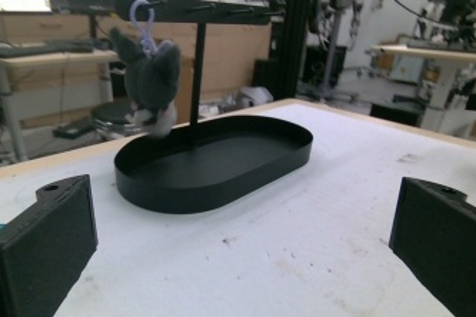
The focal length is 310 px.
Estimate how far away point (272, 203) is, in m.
0.346
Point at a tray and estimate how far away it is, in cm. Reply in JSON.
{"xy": [185, 173], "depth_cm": 40.5}
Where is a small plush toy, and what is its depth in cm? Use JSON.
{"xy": [152, 66], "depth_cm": 34.1}
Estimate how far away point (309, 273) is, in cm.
24.7
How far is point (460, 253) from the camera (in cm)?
6.8
